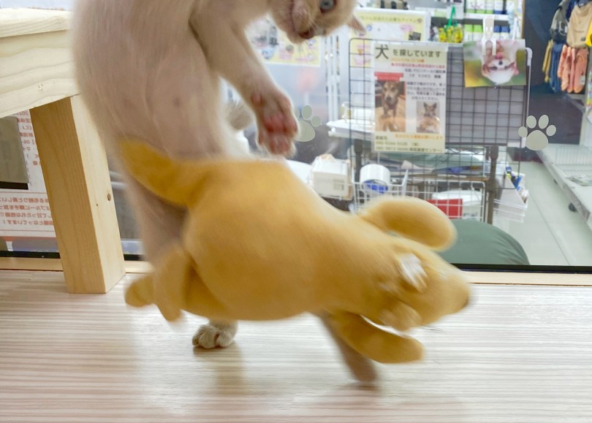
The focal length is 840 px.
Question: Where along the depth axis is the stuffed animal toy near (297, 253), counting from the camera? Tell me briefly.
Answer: Somewhere near 0.586 m.

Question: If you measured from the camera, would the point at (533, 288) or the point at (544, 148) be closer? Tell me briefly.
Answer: I'd say the point at (533, 288).

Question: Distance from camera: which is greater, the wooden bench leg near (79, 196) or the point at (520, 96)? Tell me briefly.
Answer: It's the point at (520, 96).

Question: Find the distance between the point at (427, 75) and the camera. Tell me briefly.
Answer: I'd say 0.962 m.

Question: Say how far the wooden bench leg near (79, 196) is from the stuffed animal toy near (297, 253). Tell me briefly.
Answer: Somewhere around 0.326 m.

